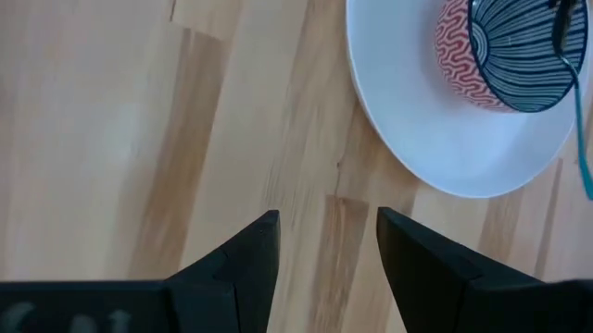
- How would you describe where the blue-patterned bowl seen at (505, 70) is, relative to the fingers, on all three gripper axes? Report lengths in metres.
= right 0.166; up 0.049; forward 0.174
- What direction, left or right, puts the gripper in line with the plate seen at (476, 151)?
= right
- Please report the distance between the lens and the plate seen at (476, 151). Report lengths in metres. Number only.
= 0.273
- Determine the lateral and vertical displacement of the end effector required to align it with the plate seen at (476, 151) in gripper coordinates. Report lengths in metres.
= right 0.152; down 0.022
